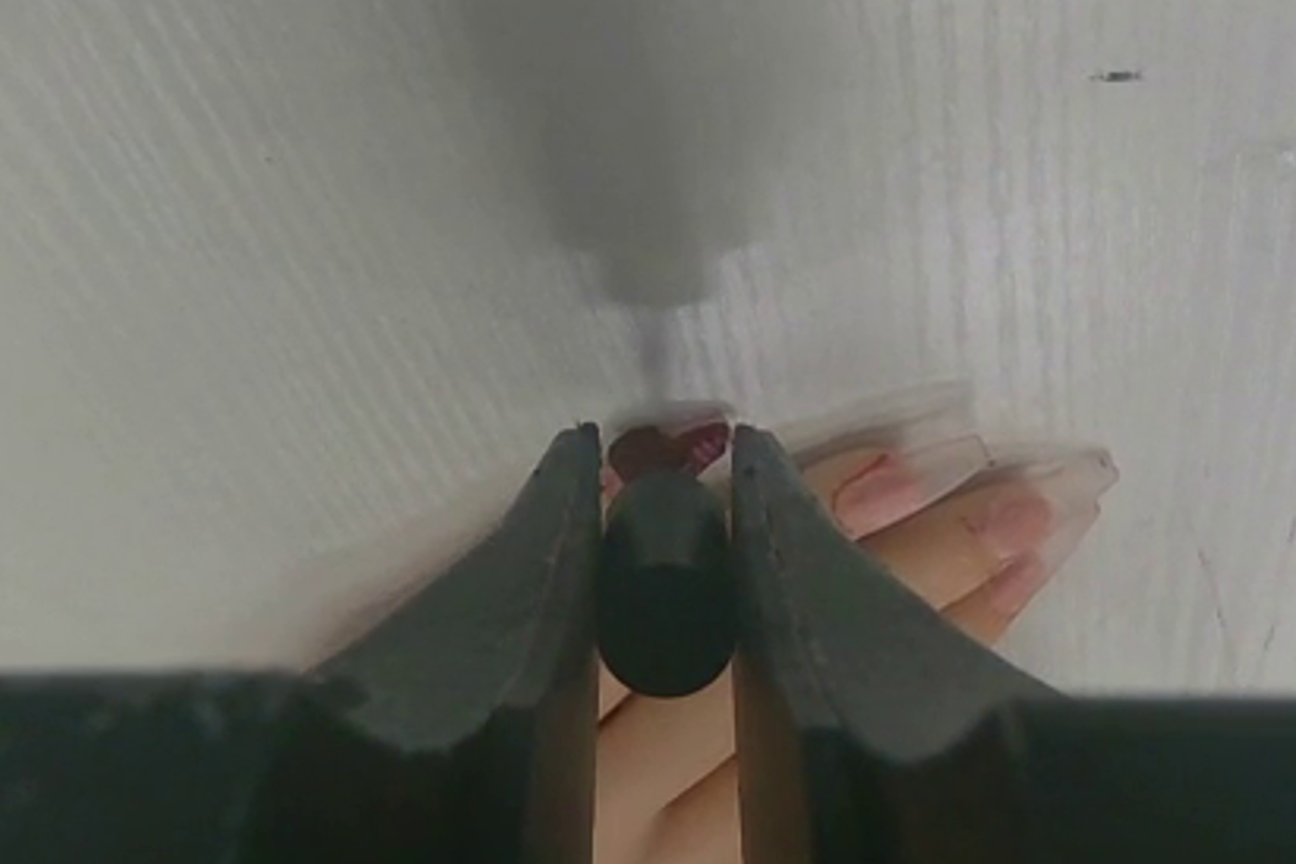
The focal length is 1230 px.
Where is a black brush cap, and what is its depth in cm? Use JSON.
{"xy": [670, 588], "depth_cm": 11.9}
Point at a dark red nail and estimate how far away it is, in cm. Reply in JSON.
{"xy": [695, 446], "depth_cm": 17.8}
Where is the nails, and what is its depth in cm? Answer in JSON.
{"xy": [884, 477], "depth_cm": 17.8}
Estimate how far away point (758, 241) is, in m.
0.156
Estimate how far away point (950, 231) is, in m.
0.156
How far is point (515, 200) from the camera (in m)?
0.151
